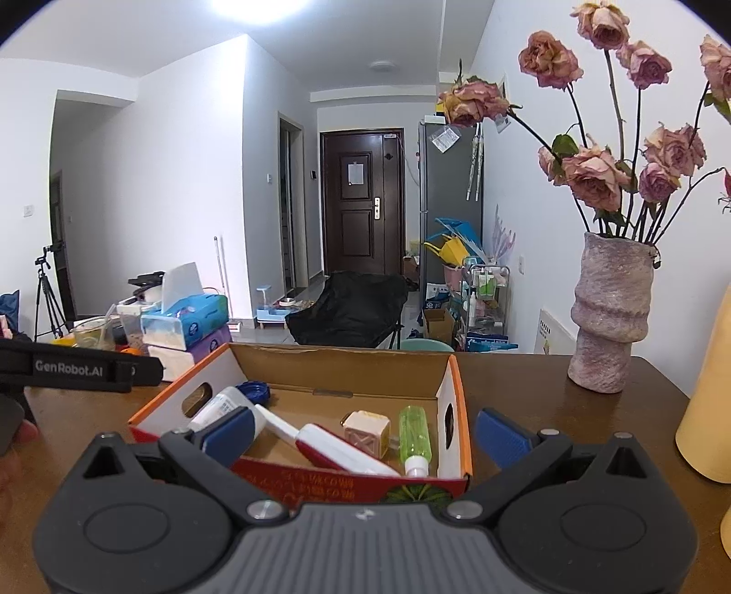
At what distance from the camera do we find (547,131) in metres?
1.151

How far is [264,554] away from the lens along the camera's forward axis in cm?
4.3

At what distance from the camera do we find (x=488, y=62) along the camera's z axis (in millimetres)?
1896

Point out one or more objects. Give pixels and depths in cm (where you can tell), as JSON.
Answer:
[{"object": "white bottle", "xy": [219, 407]}, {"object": "orange-rimmed cardboard box", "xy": [452, 403]}, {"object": "green spray bottle", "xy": [415, 434], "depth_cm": 34.6}, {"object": "small beige cube", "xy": [367, 427], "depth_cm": 34.1}, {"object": "blue cap", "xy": [254, 390], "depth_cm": 45.4}]

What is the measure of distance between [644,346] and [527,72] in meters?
0.669

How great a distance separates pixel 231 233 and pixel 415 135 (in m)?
2.891

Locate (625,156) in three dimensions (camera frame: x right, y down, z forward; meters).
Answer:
(0.675, -0.454, 0.603)

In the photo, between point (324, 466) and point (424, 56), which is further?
point (424, 56)

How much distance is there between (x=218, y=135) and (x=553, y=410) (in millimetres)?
3039

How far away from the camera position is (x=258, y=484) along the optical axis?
263 millimetres

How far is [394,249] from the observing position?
4.663m

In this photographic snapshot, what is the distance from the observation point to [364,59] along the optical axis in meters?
2.813

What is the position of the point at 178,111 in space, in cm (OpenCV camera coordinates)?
(-173.1, -201.2, 229.0)

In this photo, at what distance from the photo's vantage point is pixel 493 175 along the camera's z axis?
2.279 m

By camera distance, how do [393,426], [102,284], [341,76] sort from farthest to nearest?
[341,76]
[102,284]
[393,426]

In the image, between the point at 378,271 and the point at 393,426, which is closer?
the point at 393,426

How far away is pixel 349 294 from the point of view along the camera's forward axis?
5.990 feet

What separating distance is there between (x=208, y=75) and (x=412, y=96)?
2.708 meters
